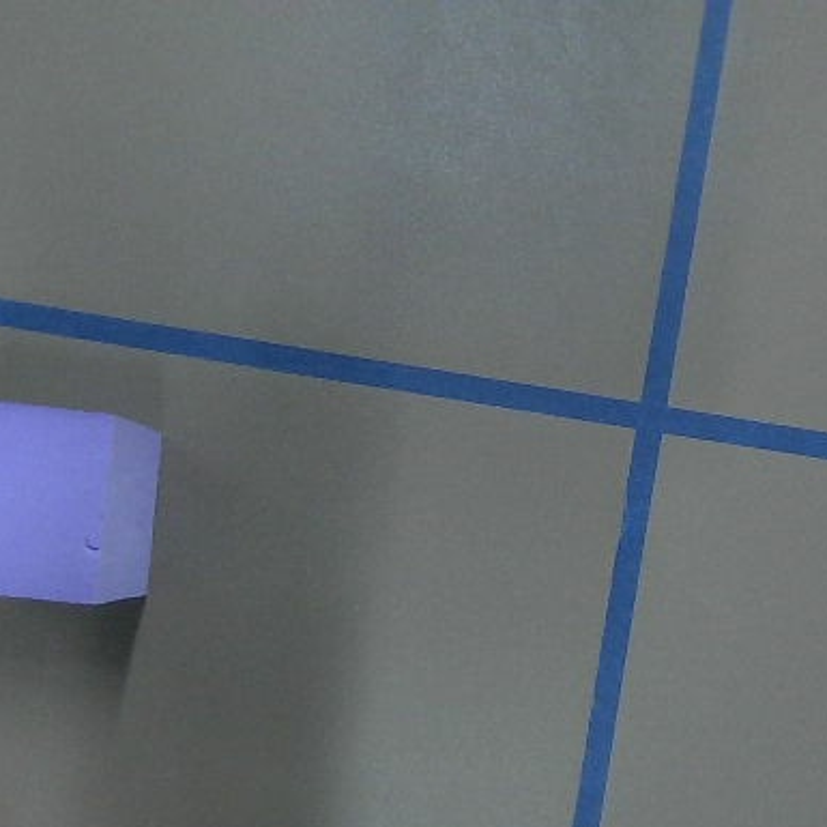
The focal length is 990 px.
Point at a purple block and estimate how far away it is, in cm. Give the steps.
Position in the image: (33, 499)
Edges: (22, 596), (42, 406)
Apparent size = sqrt((42 - 22)^2 + (596 - 406)^2) = 191 px
Physical size ≈ 6.0 cm
Distance = focal length * physical size / apparent size = 990 * 6.0 / 191 = 31.1 cm
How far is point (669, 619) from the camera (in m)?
0.372
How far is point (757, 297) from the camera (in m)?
0.374
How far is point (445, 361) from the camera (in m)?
0.372
